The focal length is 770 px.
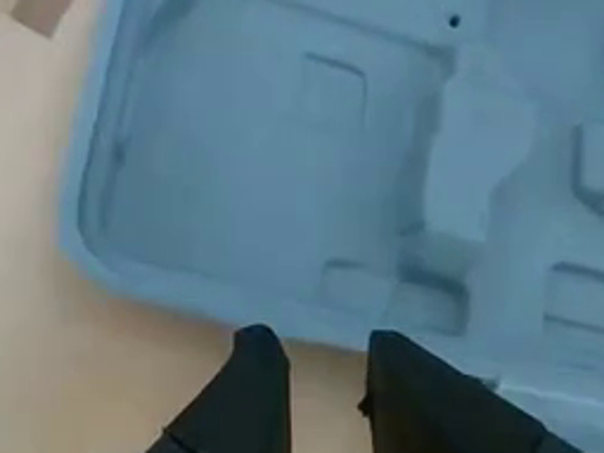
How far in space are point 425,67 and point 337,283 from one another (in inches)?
2.07

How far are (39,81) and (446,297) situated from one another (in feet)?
0.301

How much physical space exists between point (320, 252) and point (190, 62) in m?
0.046

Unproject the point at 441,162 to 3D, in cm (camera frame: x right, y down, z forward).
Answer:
(2.9, -1.3, 16.0)

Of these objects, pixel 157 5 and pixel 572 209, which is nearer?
pixel 157 5

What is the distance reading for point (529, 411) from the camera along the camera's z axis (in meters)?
0.149

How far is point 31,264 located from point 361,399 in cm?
6.8

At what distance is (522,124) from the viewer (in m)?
0.169

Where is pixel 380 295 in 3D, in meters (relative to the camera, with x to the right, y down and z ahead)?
(0.016, 0.014, 0.156)

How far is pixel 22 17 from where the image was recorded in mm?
146

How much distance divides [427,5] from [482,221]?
5.0 cm

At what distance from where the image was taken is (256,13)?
160 millimetres

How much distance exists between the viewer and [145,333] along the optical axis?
5.57 inches

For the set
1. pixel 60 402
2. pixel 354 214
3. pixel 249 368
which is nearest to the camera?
pixel 249 368

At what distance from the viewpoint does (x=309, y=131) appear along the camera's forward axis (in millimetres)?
158

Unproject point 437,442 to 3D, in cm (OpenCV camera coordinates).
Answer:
(1.4, 2.2, 7.8)

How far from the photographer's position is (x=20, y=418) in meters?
0.133

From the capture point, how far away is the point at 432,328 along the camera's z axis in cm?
15.7

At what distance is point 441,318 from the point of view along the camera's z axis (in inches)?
6.26

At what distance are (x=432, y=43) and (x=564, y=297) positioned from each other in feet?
0.205

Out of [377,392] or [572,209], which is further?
[572,209]

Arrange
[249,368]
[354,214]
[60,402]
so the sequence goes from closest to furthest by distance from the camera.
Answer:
[249,368] → [60,402] → [354,214]

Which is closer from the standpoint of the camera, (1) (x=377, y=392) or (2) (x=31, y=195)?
(1) (x=377, y=392)
